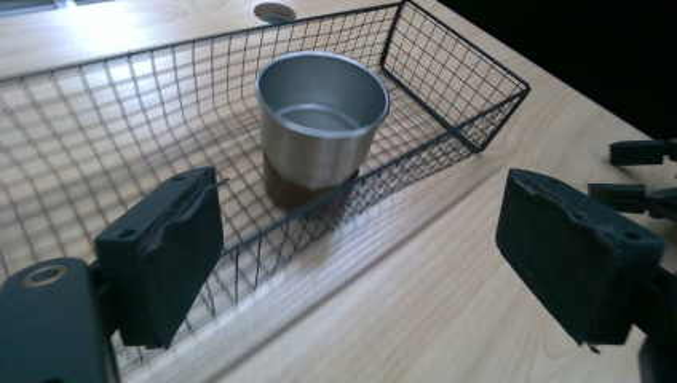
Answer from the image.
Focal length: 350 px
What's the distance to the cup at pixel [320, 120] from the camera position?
Somewhere near 24 cm.
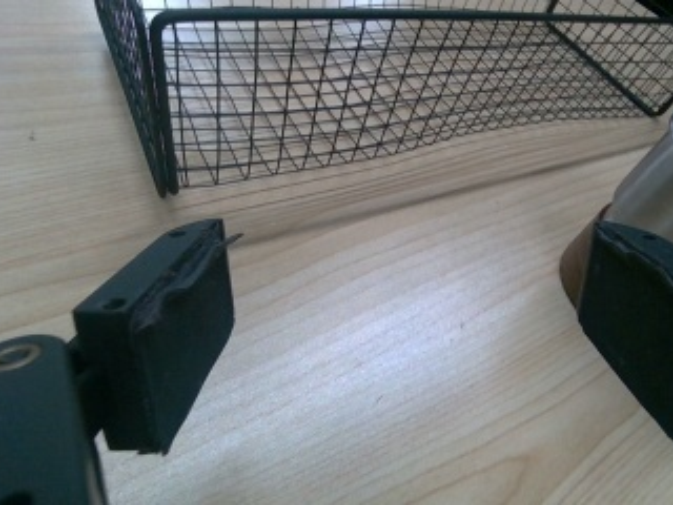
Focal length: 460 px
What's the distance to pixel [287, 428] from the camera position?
Somewhere near 15 cm.
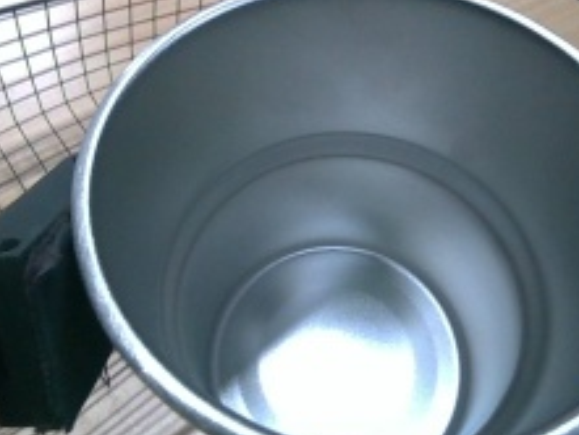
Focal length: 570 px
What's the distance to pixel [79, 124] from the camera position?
Somewhere near 31 cm.
